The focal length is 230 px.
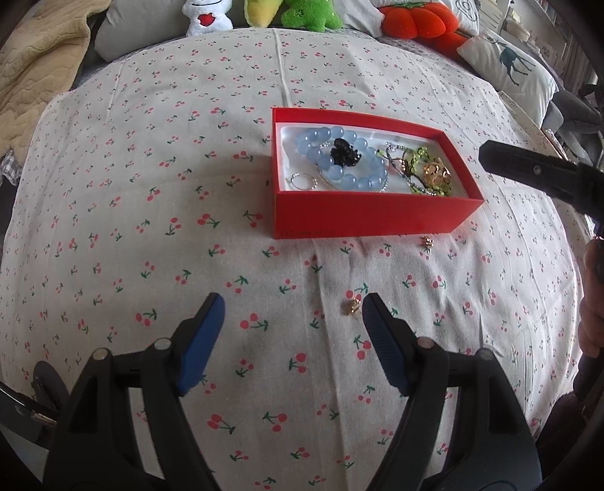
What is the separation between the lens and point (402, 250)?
0.177m

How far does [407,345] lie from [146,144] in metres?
0.292

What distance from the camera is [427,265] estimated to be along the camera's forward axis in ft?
0.568

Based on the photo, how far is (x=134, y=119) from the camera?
23.2 cm

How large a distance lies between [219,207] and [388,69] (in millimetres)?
388

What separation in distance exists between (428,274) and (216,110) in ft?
0.916

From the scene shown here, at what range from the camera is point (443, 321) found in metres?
0.153

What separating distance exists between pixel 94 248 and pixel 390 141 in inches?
11.41

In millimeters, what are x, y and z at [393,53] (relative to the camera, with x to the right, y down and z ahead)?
(210, -383, 333)

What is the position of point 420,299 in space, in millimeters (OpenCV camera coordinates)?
(103, 49, 162)

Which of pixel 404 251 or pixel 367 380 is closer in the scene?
pixel 367 380

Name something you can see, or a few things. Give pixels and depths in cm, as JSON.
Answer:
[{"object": "small gold earring", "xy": [355, 305], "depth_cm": 15.7}, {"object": "red box", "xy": [370, 215], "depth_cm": 15.5}, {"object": "cherry-print sheet", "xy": [150, 226], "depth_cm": 16.6}]

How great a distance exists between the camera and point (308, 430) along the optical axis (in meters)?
0.109

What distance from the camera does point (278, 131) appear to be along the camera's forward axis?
173mm

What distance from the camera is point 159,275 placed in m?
0.150

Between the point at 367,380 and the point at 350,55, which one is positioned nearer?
the point at 367,380

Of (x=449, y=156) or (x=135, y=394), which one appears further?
(x=449, y=156)

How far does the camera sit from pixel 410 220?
0.165 metres
